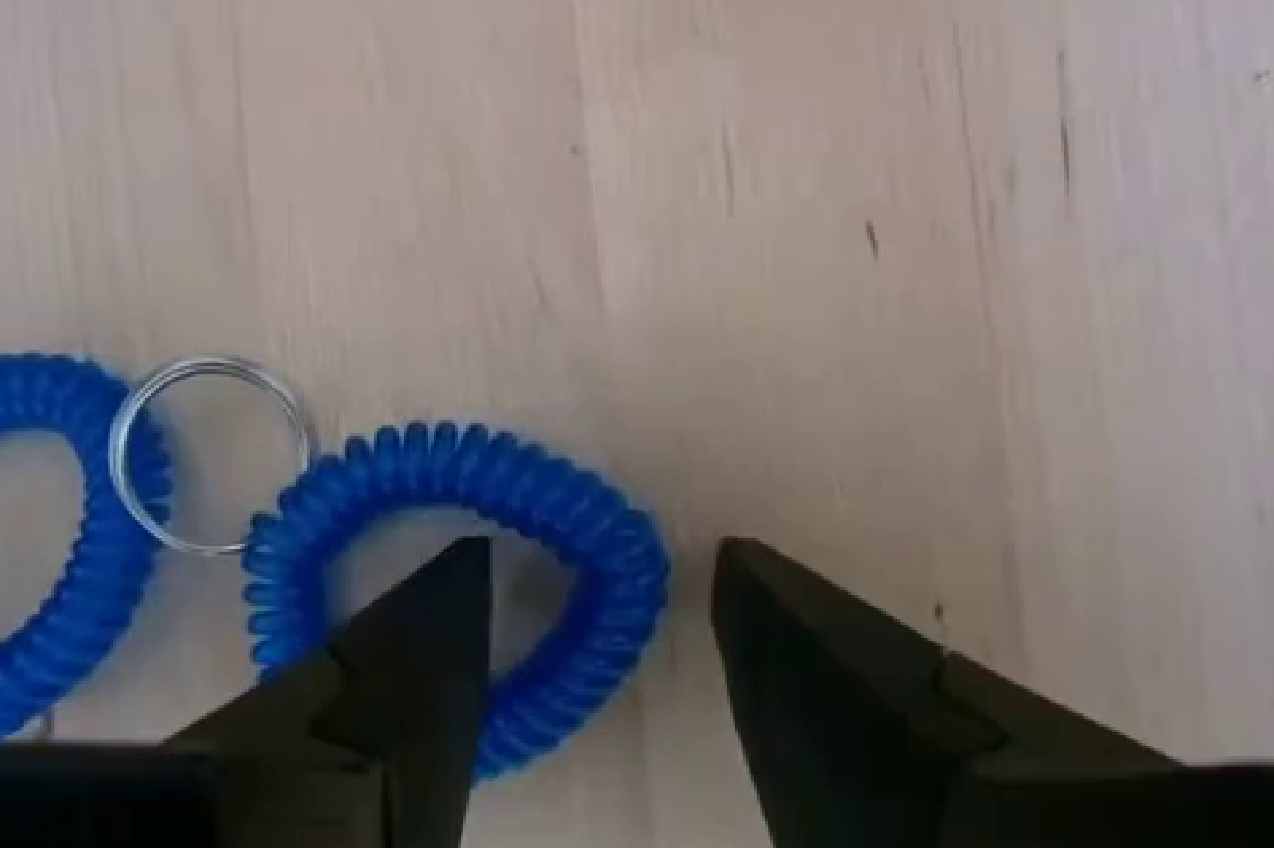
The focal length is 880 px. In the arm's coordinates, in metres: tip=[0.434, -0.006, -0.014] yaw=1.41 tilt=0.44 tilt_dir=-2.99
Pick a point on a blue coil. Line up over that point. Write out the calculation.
Blue coil: at (564, 510)
Going straight down, the gripper lands at: (608, 583)
Offset right in the image ≈ -0.004 m
Offset up in the image ≈ 0.010 m
Image right, in the arm's axes = (cos(yaw), sin(yaw)) = (cos(1.41), sin(1.41)) = (0.160, 0.987)
Image up, in the arm's axes = (-sin(yaw), cos(yaw)) = (-0.987, 0.160)
Move = offset right * image right + offset up * image up = -0.004 * (0.160, 0.987) + 0.010 * (-0.987, 0.160) = (-0.011, -0.002) m
New position = tip + move = (0.434, -0.006) + (-0.011, -0.002) = (0.423, -0.008) m
Distance to move = sqrt((-0.011)^2 + (-0.002)^2) = 0.011 m
Lined up before the move (within 0.02 m)? 0.011 < 0.02, so yes
